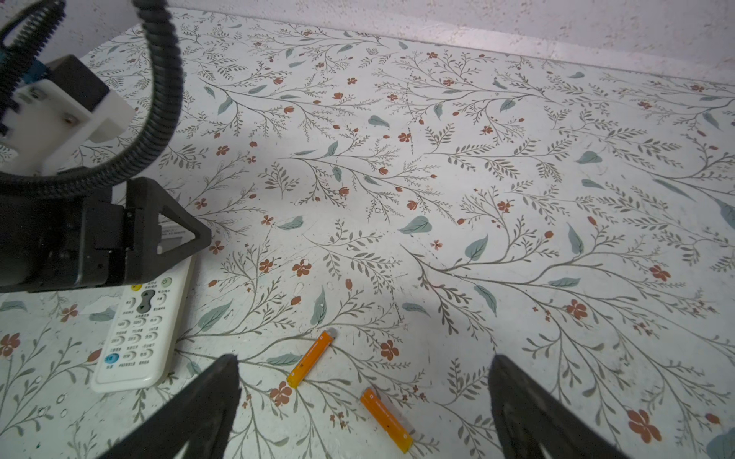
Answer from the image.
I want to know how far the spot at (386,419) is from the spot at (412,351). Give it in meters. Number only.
0.048
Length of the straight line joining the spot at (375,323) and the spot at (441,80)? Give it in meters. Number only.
0.350
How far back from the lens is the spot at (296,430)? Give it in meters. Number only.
0.185
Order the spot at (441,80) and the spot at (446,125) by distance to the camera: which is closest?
spot at (446,125)
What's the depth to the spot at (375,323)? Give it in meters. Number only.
0.220
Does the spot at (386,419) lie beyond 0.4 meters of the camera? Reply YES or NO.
NO
